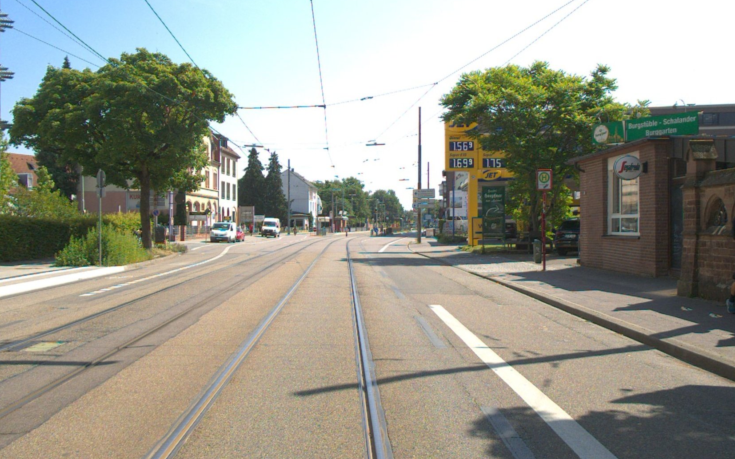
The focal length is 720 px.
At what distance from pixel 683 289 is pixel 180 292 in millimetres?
11181

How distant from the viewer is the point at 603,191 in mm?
21951

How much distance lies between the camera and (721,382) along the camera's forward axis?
7440 mm

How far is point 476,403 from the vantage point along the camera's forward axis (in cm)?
630

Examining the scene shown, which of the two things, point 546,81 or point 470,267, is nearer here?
point 470,267

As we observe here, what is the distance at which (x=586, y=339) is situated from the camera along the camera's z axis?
33.4 ft

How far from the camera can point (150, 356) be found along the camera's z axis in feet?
28.7

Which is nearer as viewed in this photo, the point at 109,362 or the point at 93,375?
the point at 93,375

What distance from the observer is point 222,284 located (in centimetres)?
1959

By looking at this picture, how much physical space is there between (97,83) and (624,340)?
1150 inches

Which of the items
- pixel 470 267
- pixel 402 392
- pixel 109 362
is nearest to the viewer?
pixel 402 392

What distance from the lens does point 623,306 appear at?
13139mm

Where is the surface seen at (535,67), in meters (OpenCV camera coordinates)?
(8.53, -7.83, 36.40)

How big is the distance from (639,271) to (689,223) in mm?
5458

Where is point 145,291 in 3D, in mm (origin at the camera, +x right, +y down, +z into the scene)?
(-5468, 1473, 17691)

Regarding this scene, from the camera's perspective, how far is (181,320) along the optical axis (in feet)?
39.7

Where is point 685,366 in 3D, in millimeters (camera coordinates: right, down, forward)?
(3730, 1529, 8477)

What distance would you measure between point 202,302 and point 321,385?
28.3 feet

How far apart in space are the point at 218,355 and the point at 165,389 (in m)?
1.88

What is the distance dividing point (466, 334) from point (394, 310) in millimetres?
2886

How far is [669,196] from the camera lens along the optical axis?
1826 centimetres

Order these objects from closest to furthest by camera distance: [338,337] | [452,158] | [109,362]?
1. [109,362]
2. [338,337]
3. [452,158]
